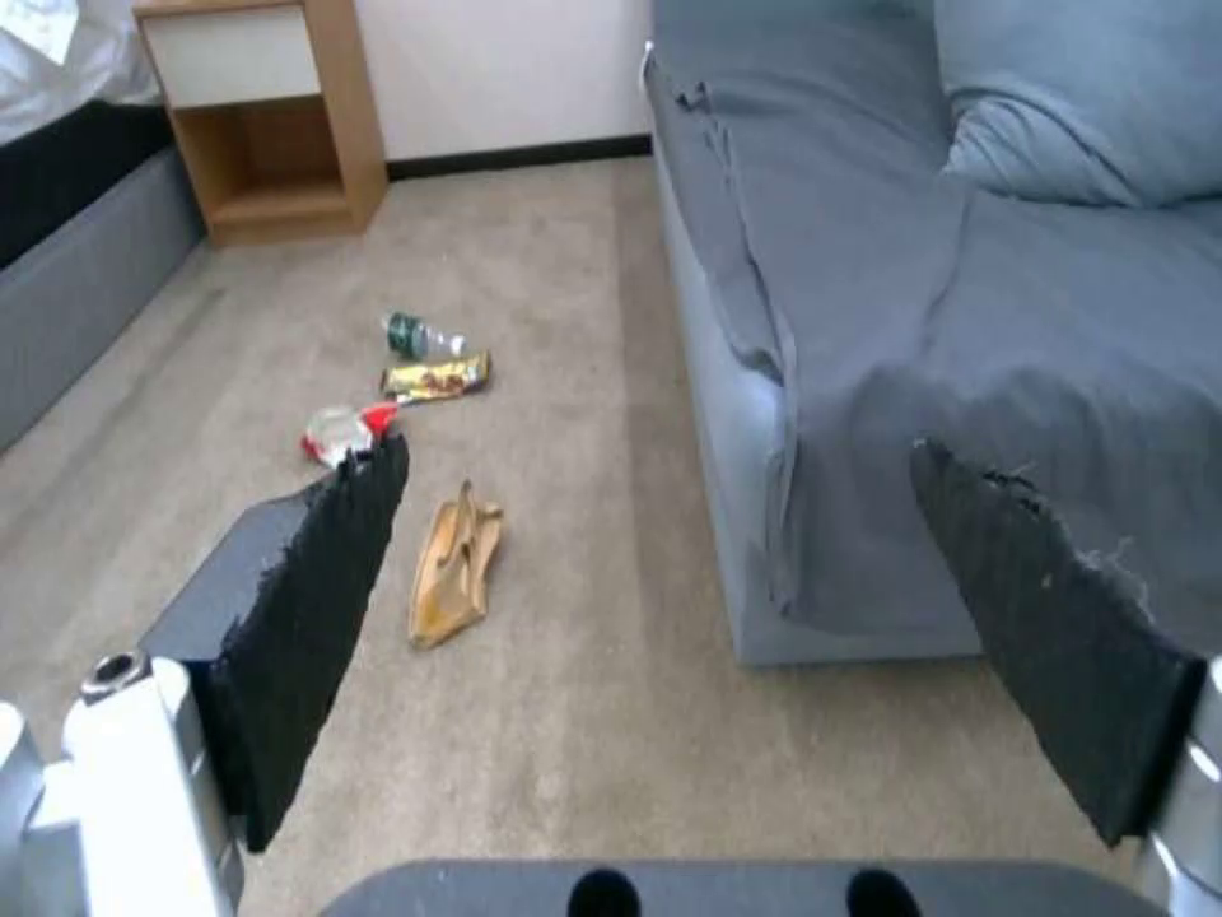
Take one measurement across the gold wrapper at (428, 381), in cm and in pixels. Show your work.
Actual size ≈ 20.0 cm
Edge pixels: (383, 389), (489, 371)
Size in pixels = √((489 − 383)² + (389 − 371)²) = 108 px
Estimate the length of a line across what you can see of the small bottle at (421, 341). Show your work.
Actual size ≈ 15.7 cm
Edge pixels: (383, 326), (460, 357)
Size in pixels = √((460 − 383)² + (357 − 326)²) = 83 px
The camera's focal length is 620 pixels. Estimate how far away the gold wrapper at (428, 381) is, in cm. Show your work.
Depth = focal length × actual size ÷ size in pixels = 620 × 20.0 ÷ 108 = 114.8 cm
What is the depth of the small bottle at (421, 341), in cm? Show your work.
Depth = focal length × actual size ÷ size in pixels = 620 × 15.7 ÷ 83 = 117.3 cm
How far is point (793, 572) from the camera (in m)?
0.552
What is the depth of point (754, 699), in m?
0.726
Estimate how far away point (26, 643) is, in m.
0.826
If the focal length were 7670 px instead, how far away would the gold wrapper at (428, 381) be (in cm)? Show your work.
Depth = focal length × actual size ÷ size in pixels = 7670 × 20.0 ÷ 108 = 1420.4 cm
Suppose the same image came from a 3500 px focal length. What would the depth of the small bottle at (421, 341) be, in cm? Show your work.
Depth = focal length × actual size ÷ size in pixels = 3500 × 15.7 ÷ 83 = 662.0 cm
